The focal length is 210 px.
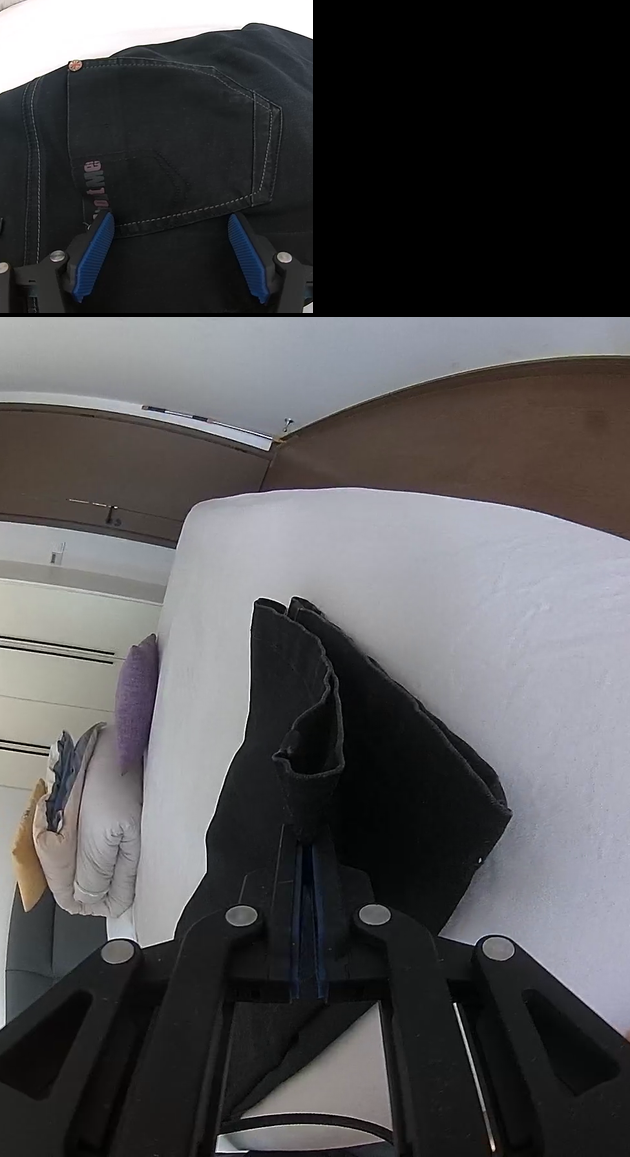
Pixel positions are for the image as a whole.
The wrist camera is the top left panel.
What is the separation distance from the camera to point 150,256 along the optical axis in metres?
0.12

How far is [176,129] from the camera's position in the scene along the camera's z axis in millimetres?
141

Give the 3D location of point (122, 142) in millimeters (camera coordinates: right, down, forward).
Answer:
(-22, -9, 138)

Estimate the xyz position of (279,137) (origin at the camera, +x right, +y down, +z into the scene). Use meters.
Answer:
(0.090, -0.015, 0.136)

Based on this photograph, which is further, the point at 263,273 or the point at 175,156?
the point at 175,156

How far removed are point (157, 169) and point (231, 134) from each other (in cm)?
5.8

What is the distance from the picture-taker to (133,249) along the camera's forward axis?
4.61 inches

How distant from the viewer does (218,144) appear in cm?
13.8

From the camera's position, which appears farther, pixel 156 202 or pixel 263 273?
pixel 156 202

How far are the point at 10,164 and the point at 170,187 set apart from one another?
4.87 inches

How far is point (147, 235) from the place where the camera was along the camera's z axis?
120 millimetres

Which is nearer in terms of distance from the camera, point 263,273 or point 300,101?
point 263,273

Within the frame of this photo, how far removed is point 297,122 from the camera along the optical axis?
137mm

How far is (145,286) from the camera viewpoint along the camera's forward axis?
0.347 feet

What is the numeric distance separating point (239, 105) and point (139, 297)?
0.15 m

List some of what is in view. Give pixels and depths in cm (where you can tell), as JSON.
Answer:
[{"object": "black jeans", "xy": [171, 147], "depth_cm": 13.6}, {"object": "white bed", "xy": [136, 9]}]

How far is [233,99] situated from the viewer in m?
0.15

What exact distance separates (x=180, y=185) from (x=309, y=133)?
0.364 ft
